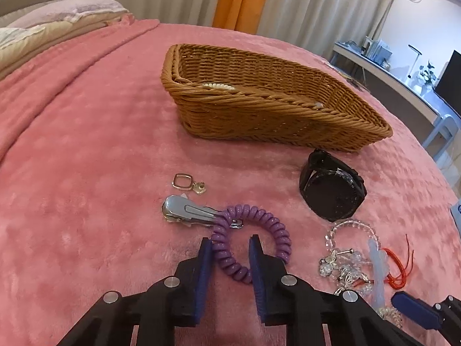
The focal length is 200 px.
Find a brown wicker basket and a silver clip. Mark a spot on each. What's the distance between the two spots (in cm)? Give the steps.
Brown wicker basket: at (272, 101), depth ~ 13.8 cm
Silver clip: at (177, 209), depth ~ 12.2 cm
Gap in the image plane ~ 10.1 cm
Depth gap = 13.8 - 12.2 = 1.6 cm
Total distance = sqrt(gap in the image plane**2 + depth gap**2) = sqrt(10.1**2 + 1.6**2) = 10.2 cm
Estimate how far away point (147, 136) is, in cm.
17.0
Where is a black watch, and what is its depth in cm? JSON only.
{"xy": [333, 188], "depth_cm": 14.5}
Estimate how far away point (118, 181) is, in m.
0.13
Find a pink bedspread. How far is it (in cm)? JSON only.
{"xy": [79, 144], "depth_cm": 14.6}
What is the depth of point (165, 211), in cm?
12.1
